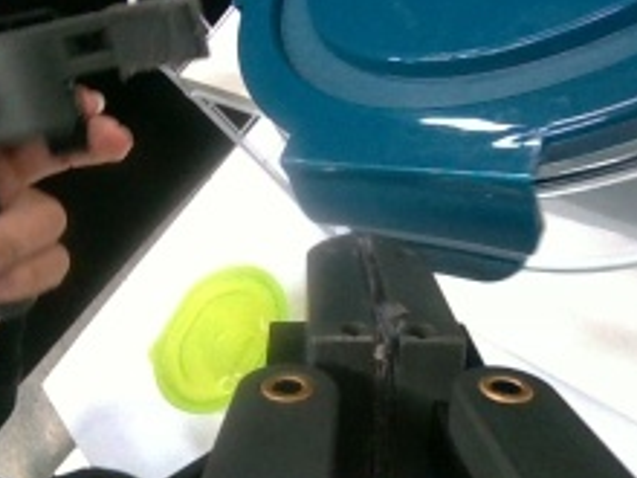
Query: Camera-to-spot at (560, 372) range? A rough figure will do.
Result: 328 millimetres
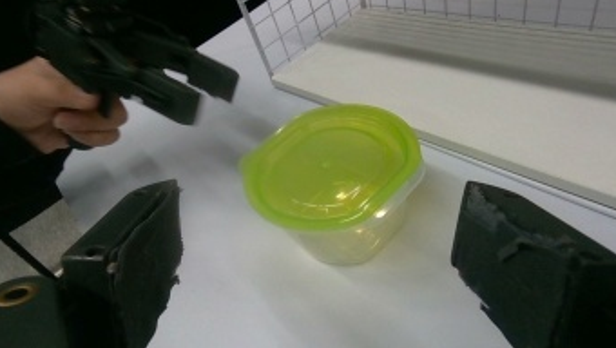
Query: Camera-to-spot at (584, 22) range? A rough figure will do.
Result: 356 millimetres
